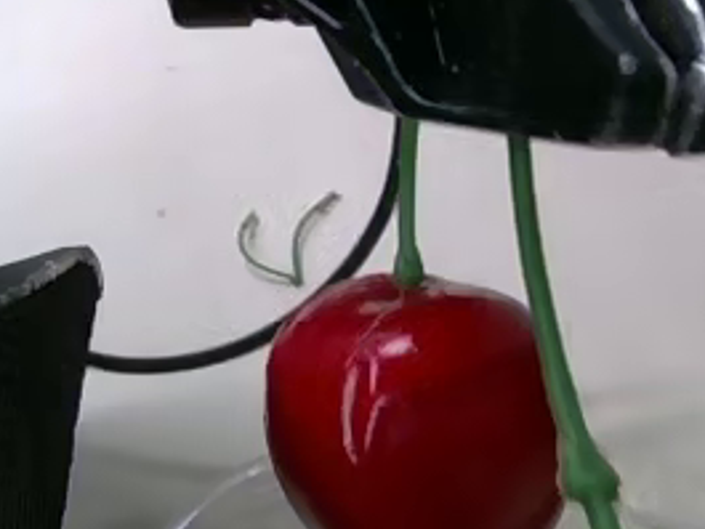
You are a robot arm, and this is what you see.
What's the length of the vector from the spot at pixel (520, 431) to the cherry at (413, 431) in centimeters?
0.9 cm
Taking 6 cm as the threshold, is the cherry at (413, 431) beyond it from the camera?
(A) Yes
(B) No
A
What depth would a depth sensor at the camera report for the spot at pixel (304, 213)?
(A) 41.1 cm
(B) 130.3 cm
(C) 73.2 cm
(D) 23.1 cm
A
